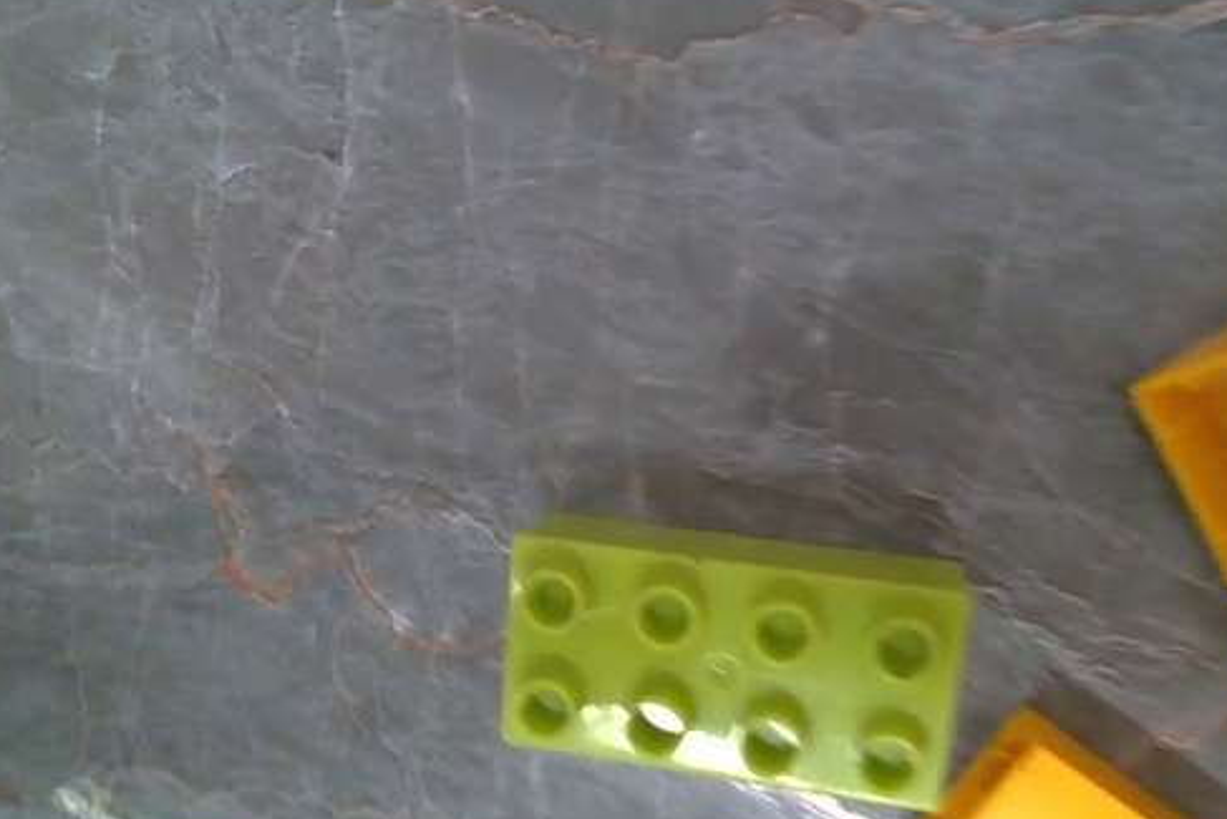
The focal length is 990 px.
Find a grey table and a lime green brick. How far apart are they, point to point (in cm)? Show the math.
Grey table: pixel (646, 202), depth ≈ 14.6 cm
Lime green brick: pixel (734, 661), depth ≈ 13.5 cm
Gap in the image plane ≈ 6.7 cm
Depth gap = 14.6 - 13.5 = 1.1 cm
Total distance = sqrt(gap in the image plane^2 + depth gap^2) = sqrt(6.7^2 + 1.1^2) = 6.8 cm
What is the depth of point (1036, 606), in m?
0.15
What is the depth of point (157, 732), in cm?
17.9
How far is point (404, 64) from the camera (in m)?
0.15
